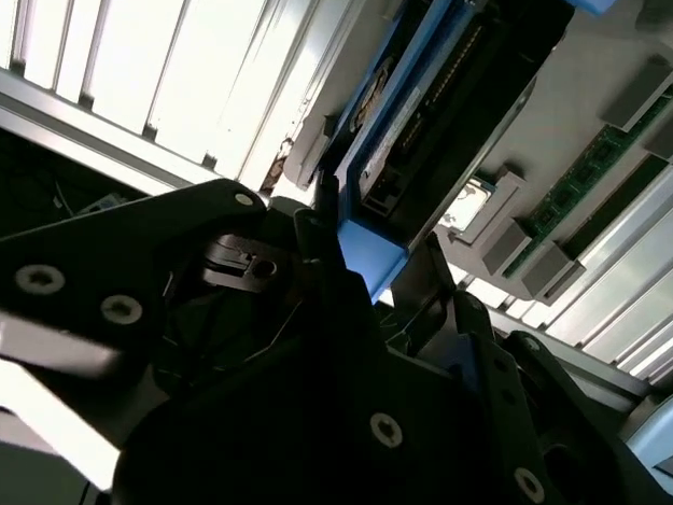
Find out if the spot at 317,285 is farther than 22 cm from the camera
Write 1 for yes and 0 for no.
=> 0
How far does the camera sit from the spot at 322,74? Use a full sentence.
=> The spot at 322,74 appears at a camera distance of 24.5 cm.
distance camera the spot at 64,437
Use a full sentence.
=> From where the picture was taken, the spot at 64,437 is about 6.3 cm away.
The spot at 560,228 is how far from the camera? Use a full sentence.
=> The spot at 560,228 has a depth from the camera of 28.4 cm.
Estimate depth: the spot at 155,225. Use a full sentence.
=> Relative to the camera, the spot at 155,225 sits at a depth of 8.6 cm.
